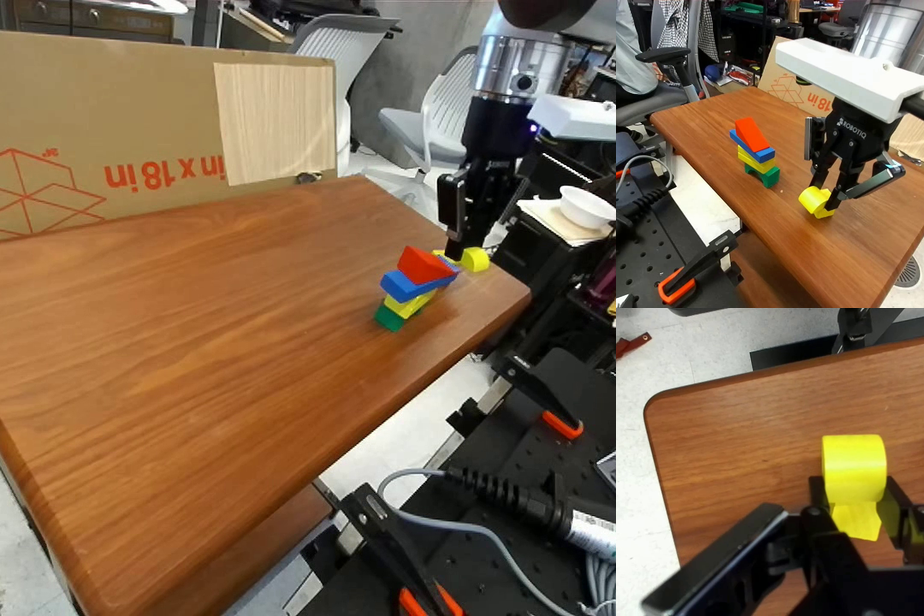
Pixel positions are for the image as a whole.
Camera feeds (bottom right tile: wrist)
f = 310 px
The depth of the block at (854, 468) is 152 millimeters.
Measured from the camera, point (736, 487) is 221 millimeters away.
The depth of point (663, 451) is 223 millimeters.
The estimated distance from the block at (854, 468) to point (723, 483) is 102 millimeters.
